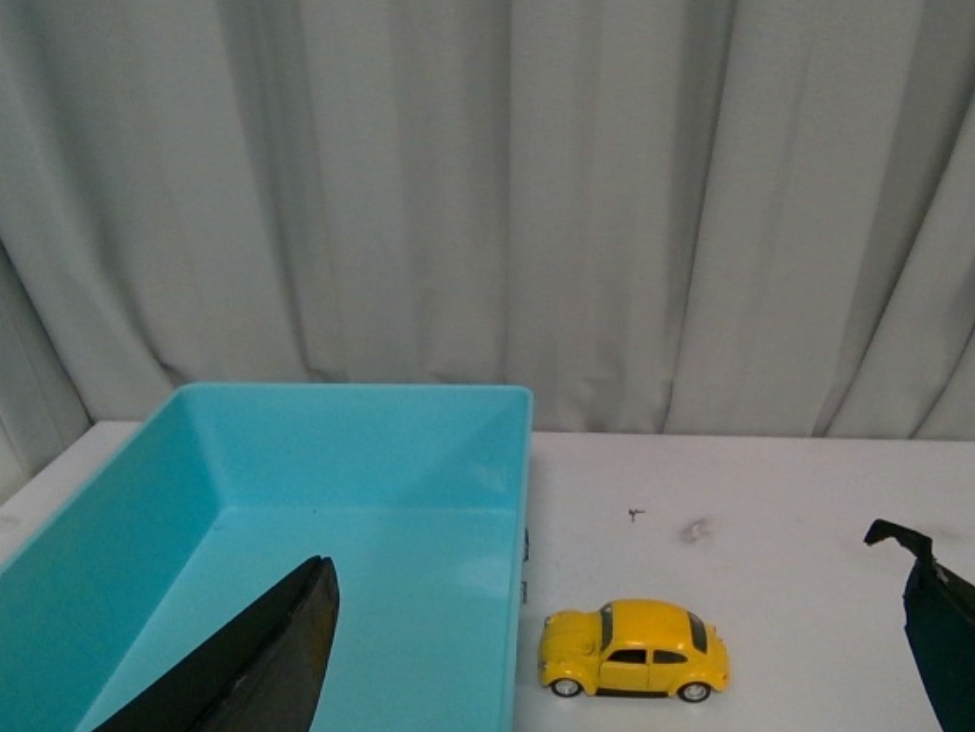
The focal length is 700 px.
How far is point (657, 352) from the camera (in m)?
0.554
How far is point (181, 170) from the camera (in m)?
0.477
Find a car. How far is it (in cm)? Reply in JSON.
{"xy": [636, 648], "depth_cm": 36.3}
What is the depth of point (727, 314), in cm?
52.5
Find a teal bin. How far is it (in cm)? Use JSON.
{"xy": [247, 478], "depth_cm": 50.6}
